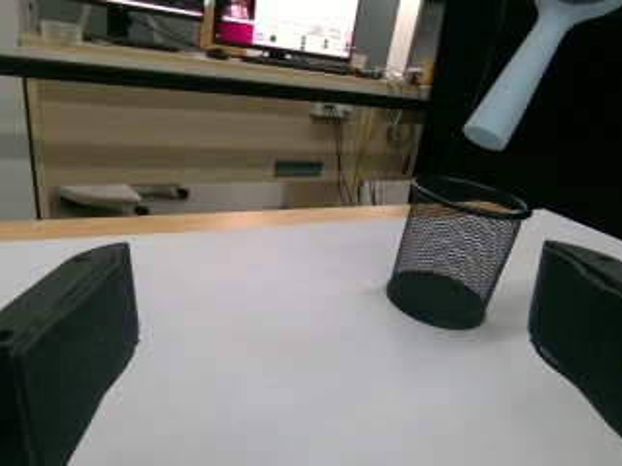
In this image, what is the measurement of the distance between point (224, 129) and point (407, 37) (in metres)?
3.322

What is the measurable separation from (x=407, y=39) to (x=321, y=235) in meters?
4.232

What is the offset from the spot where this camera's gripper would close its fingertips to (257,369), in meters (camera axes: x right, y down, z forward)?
(-0.036, 0.075, 0.140)

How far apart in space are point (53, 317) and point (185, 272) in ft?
0.951

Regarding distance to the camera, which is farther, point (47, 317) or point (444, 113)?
point (444, 113)

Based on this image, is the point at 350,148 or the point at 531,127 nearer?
the point at 531,127

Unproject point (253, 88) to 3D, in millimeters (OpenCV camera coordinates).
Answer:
(-155, -386, 1117)

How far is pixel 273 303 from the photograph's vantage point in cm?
32.4

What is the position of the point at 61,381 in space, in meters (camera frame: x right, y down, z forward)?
(-0.040, 0.024, 0.065)

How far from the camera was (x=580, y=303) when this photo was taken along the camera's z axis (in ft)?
0.266

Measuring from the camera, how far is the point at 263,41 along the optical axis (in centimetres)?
169.8

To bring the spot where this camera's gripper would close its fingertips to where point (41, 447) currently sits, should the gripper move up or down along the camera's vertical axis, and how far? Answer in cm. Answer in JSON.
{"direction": "down", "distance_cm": 2.5}

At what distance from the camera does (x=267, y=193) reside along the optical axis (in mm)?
2490

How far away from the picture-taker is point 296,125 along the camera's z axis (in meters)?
1.570

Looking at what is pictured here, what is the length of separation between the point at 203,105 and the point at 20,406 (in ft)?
4.701

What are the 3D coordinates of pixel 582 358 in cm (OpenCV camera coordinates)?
(5.0, 2.3, 8.1)

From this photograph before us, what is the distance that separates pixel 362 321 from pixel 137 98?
1213 mm

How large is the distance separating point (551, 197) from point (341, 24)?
1.119m

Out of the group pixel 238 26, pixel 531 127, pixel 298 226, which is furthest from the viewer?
pixel 238 26

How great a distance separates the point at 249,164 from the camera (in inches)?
61.45

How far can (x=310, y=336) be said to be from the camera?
292 millimetres

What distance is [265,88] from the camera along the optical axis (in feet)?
3.724

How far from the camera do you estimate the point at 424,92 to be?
1.561 meters

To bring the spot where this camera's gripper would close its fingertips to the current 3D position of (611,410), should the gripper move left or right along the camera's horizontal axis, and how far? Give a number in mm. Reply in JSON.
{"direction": "right", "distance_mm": 49}

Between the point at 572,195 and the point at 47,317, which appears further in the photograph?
the point at 572,195

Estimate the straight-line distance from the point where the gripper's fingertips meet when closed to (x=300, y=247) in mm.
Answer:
314

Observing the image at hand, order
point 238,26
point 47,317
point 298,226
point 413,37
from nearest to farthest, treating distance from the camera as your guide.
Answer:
point 47,317 < point 298,226 < point 238,26 < point 413,37
